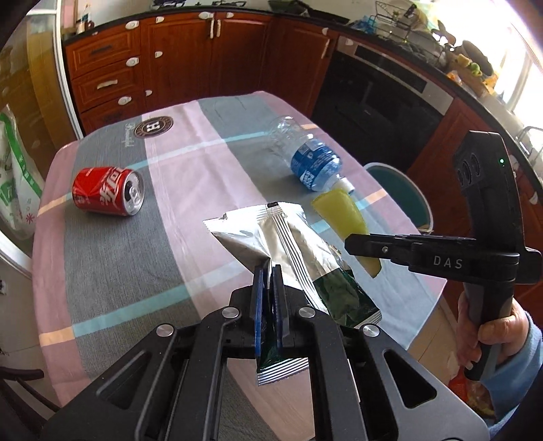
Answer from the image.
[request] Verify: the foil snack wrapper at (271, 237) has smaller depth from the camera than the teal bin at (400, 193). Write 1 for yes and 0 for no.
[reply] 1
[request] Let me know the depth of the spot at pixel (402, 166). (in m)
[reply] 0.721 meters.
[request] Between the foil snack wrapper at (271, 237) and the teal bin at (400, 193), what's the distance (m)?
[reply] 0.540 meters.
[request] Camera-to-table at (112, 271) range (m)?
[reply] 0.182 meters.
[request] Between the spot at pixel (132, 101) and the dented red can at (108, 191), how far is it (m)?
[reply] 1.103 meters.
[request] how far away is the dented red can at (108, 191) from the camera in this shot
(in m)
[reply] 0.183 meters.
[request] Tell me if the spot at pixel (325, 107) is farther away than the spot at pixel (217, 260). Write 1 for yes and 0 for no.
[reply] 1
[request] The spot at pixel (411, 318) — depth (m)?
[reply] 0.206 meters.
